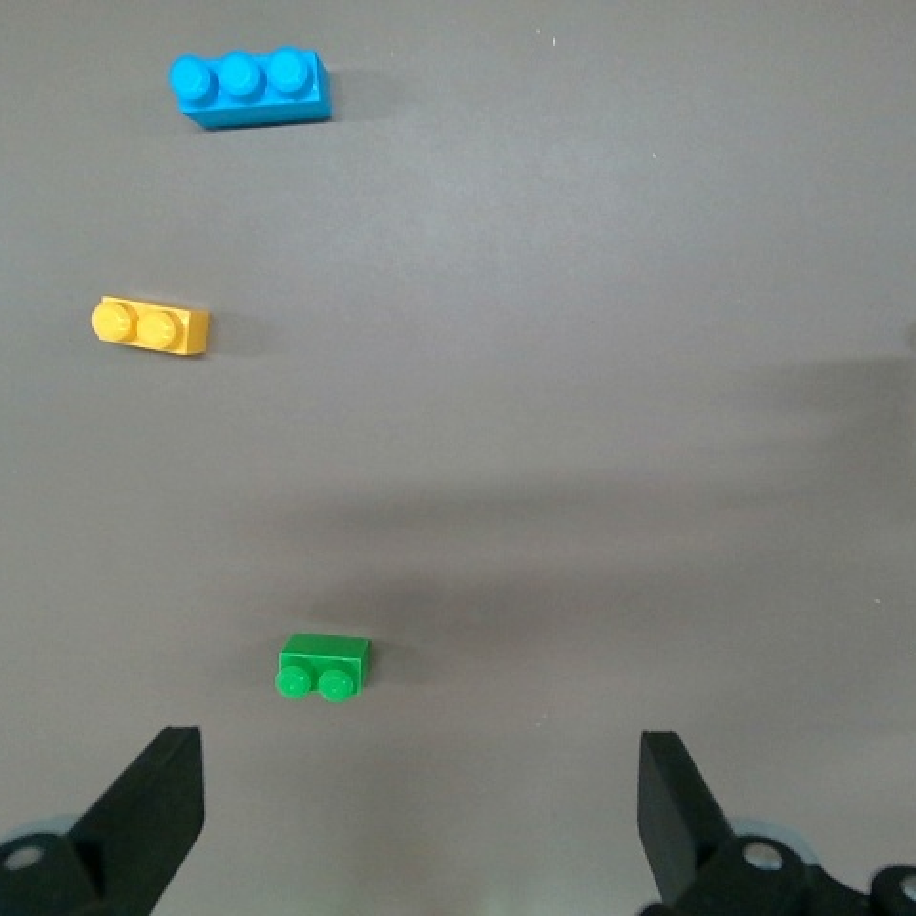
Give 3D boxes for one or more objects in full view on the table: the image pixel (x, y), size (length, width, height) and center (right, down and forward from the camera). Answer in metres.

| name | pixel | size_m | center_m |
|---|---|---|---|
| blue toy brick | [287, 84] | [0.097, 0.035, 0.053] | [-0.133, -0.244, 0.497] |
| yellow toy brick | [153, 327] | [0.063, 0.031, 0.052] | [-0.214, -0.094, 0.528] |
| green toy brick | [336, 666] | [0.064, 0.031, 0.049] | [-0.102, 0.158, 0.569] |

